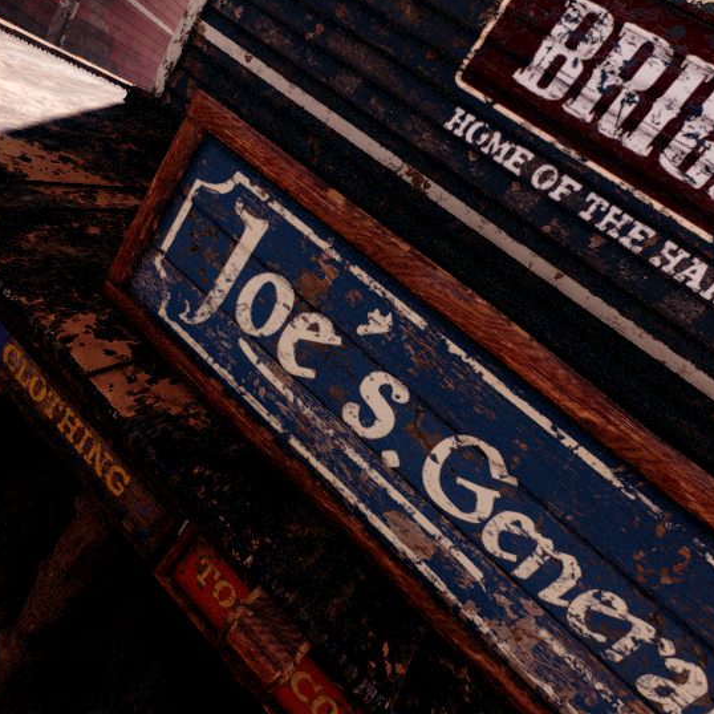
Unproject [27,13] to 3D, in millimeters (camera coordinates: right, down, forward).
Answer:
(-5606, -5846, 7161)

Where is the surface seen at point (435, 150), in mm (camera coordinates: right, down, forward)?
(595, -1557, 3127)

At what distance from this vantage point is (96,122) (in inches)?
118

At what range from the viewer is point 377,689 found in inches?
45.8

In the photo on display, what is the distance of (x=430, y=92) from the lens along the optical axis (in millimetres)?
3104

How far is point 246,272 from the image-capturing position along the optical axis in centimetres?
151

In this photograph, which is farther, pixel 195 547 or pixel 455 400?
pixel 195 547

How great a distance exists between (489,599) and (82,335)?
1.63 m

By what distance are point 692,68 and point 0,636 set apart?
214 inches

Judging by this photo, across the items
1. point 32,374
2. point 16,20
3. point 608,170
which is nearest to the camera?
point 32,374

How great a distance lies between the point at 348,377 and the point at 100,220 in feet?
5.47

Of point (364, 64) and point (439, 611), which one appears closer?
point (439, 611)

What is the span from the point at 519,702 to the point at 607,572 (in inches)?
19.2

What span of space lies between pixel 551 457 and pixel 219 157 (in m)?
1.47

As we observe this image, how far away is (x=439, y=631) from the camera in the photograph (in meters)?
1.35

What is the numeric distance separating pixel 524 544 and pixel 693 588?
0.41 m

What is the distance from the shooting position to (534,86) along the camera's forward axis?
284 cm

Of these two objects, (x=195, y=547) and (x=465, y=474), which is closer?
(x=465, y=474)

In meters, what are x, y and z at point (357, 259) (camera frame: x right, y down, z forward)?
(0.00, -0.31, 1.35)

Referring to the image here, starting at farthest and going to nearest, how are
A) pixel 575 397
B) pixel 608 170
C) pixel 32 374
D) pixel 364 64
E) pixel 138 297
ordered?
pixel 364 64
pixel 608 170
pixel 32 374
pixel 138 297
pixel 575 397

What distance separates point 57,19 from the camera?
23.6 ft

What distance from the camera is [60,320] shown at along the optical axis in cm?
156

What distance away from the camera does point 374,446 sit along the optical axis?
4.58ft
